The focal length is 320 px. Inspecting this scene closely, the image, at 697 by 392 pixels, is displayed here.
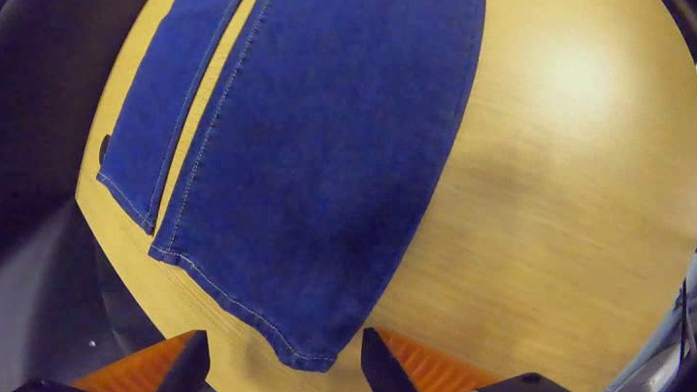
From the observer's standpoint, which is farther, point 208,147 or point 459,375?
point 208,147

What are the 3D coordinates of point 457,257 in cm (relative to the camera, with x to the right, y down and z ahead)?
(5.4, 3.3, 14.1)

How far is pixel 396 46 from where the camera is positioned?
153 millimetres

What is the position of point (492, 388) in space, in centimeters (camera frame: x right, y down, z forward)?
(5.2, 6.9, 7.5)

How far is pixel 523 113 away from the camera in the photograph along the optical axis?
0.129 m

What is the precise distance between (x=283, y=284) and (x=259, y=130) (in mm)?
113

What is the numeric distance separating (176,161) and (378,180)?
0.610ft

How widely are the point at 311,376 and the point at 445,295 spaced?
0.104 meters

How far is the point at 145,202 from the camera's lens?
10.19 inches

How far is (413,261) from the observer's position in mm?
151

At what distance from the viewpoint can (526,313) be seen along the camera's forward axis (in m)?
0.123

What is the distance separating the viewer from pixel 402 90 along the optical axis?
15.3cm

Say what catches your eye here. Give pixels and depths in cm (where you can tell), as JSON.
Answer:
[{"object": "table", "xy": [564, 162]}, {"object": "jeans", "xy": [323, 104], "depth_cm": 17.4}]

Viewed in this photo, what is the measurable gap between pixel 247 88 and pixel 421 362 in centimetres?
21.2

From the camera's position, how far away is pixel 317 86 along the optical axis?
176mm

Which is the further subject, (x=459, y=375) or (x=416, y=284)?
(x=416, y=284)

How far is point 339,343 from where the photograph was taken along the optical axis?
15.9cm

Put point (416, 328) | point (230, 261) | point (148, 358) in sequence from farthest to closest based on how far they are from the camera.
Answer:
point (230, 261) > point (416, 328) > point (148, 358)
